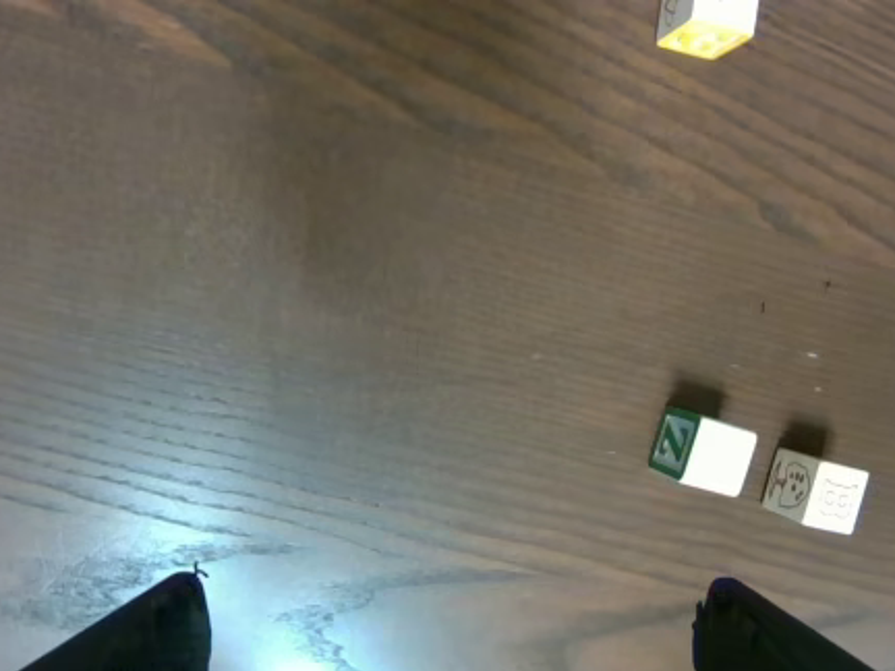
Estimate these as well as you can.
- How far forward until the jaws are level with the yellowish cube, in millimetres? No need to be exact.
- About 239 millimetres
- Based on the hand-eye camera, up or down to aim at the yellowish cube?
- Up
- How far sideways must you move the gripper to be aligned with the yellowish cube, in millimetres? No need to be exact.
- 111 millimetres right
